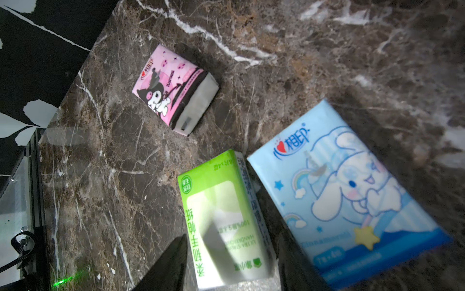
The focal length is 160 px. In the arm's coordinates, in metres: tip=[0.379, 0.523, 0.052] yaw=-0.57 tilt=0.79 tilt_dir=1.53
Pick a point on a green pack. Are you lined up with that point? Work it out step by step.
Green pack: pixel (221, 214)
Where the gripper would land, going straight down: (233, 241)
Offset right in the picture ≈ -0.008 m
Offset up in the picture ≈ 0.014 m
Picture right, in the arm's axes = (cos(yaw), sin(yaw)) = (cos(-0.57), sin(-0.57)) = (0.842, -0.540)
Picture up, in the arm's axes = (-sin(yaw), cos(yaw)) = (0.540, 0.842)
Move = offset right × picture right + offset up × picture up = -0.008 × (0.842, -0.540) + 0.014 × (0.540, 0.842) = (0.001, 0.016) m
Goal = tip + move = (0.379, 0.523) + (0.001, 0.016) = (0.380, 0.539) m
Length of the move = √(0.001² + 0.016²) = 0.016 m
Lined up (within 0.02 m)? 0.016 < 0.02, so yes
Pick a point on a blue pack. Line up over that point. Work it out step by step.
Blue pack: pixel (339, 196)
Where the gripper would land, going straight down: (233, 241)
Offset right in the picture ≈ 0.056 m
Offset up in the picture ≈ 0.026 m
Picture right, in the arm's axes = (cos(yaw), sin(yaw)) = (cos(-0.57), sin(-0.57)) = (0.842, -0.540)
Picture up, in the arm's axes = (-sin(yaw), cos(yaw)) = (0.540, 0.842)
Move = offset right × picture right + offset up × picture up = 0.056 × (0.842, -0.540) + 0.026 × (0.540, 0.842) = (0.061, -0.008) m
Goal = tip + move = (0.379, 0.523) + (0.061, -0.008) = (0.440, 0.515) m
Length of the move = √(0.061² + (-0.008)²) = 0.062 m
Lined up to begin with (within 0.02 m)? 0.062 ≥ 0.02, so no
